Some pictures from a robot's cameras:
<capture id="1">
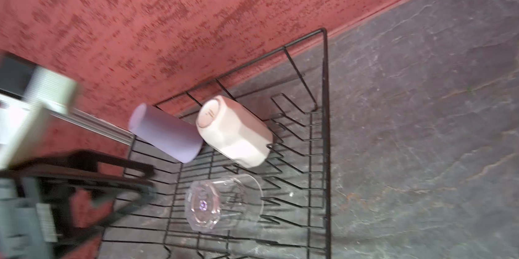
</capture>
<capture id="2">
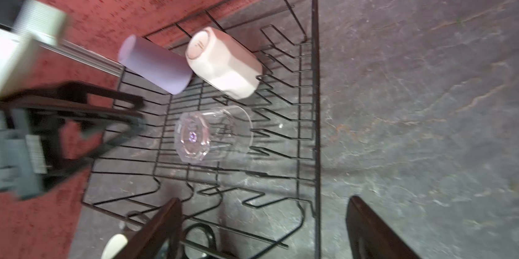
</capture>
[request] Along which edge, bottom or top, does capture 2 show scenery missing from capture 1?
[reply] bottom
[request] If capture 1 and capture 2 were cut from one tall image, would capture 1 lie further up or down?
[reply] up
